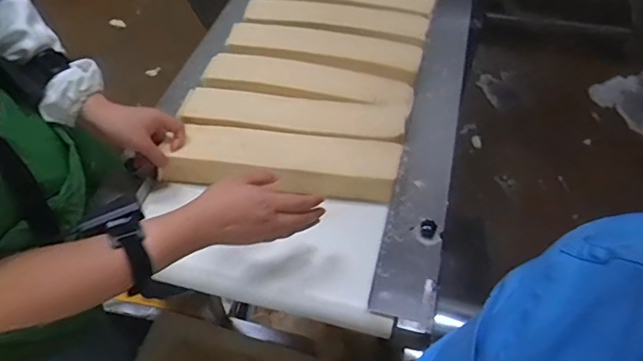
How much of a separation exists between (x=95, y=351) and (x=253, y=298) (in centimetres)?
55.6

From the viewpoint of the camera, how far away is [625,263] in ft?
0.69

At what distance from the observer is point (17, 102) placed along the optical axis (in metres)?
0.66

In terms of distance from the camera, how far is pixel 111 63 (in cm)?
250.0

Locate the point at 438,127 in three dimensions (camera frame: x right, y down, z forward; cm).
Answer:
(21.4, -9.7, 91.4)

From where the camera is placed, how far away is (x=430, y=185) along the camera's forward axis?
802mm

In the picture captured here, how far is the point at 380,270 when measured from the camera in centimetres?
70.4

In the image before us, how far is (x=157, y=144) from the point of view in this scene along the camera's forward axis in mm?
786

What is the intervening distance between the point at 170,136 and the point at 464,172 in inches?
58.41

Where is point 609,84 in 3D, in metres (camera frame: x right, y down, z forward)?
(1.305, -0.437, 2.276)

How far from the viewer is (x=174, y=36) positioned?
2493 mm

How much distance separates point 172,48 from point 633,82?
2.16 meters

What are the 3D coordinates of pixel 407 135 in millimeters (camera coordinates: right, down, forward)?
(146, -76, 846)

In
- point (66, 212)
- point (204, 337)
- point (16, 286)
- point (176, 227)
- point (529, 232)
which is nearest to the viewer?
point (16, 286)

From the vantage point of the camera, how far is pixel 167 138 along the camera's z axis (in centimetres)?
78.5

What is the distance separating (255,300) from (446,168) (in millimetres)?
382

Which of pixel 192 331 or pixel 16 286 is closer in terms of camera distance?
pixel 16 286

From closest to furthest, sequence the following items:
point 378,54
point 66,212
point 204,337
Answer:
1. point 66,212
2. point 378,54
3. point 204,337

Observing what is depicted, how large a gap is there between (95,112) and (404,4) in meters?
0.66

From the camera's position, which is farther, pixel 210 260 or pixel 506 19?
pixel 506 19

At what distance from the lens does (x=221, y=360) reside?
1.13m

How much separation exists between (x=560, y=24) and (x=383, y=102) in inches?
65.40

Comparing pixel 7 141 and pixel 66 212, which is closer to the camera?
pixel 7 141
